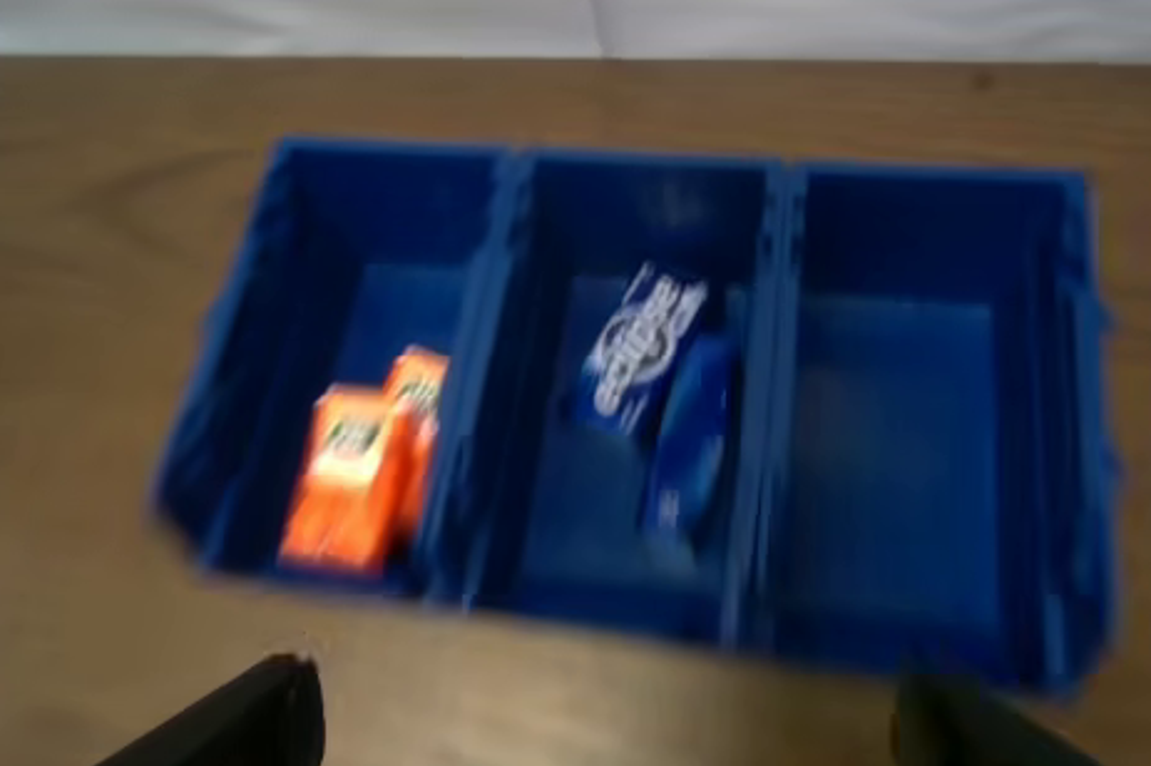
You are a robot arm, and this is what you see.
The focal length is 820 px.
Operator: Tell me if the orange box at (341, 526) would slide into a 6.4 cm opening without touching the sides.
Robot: Yep.
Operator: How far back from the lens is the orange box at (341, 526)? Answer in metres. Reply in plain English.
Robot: Seen from the camera, the orange box at (341, 526) lies at a depth of 0.292 m.
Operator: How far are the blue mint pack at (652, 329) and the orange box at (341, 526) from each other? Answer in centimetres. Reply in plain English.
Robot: Straight-line distance, the blue mint pack at (652, 329) to the orange box at (341, 526): 13.9 cm.
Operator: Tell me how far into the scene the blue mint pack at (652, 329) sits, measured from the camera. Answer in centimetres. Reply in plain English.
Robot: Looking through the camera, the blue mint pack at (652, 329) is about 32.6 cm away.
